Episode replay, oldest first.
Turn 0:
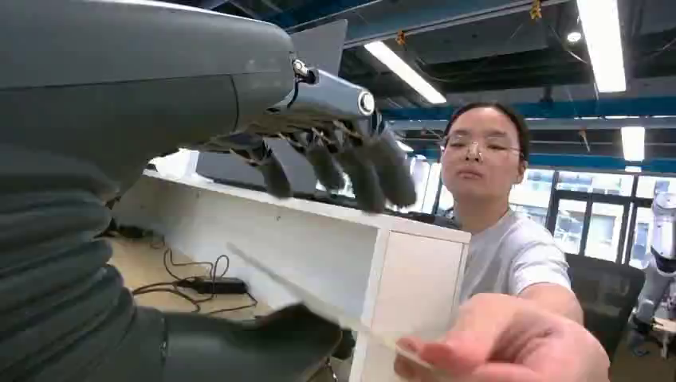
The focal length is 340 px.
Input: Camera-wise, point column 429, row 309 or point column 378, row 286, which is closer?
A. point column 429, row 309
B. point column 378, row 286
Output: B.
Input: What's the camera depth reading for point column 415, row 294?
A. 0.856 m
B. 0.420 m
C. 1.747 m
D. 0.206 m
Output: B.
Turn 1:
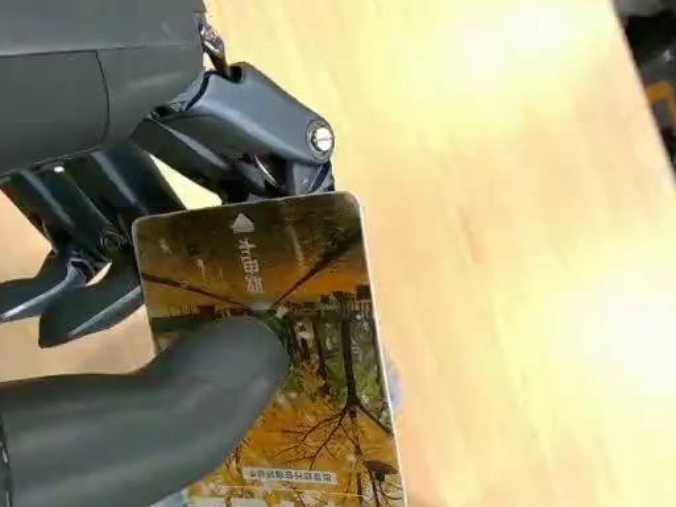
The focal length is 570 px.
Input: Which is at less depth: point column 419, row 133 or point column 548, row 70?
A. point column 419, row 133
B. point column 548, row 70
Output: A.
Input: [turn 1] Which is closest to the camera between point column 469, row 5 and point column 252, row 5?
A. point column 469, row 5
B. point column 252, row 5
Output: B.
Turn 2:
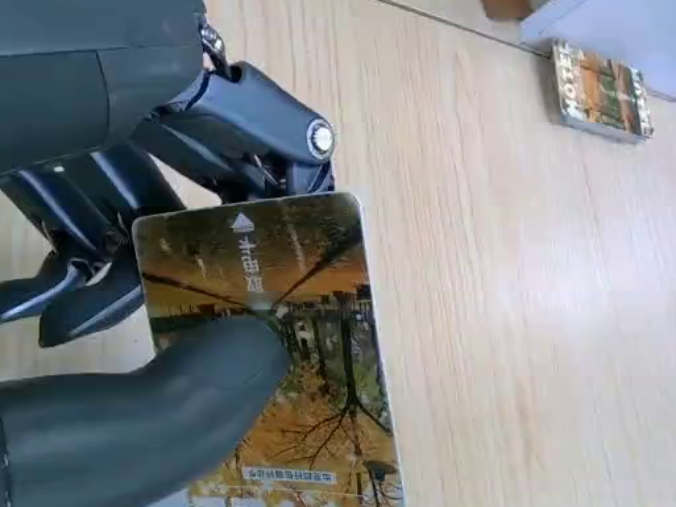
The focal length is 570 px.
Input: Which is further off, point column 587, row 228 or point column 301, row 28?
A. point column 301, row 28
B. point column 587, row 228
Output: B.
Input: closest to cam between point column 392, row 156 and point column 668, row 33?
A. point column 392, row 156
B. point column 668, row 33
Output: A.
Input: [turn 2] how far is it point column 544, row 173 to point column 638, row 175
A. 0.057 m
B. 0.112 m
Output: B.
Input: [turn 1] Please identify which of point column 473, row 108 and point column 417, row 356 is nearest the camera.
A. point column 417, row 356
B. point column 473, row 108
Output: A.
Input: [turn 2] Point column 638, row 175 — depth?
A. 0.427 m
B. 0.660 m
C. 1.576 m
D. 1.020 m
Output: A.
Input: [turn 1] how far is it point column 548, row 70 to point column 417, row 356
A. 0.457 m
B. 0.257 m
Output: B.
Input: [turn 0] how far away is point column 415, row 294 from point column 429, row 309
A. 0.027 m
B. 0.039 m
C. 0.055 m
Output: B.
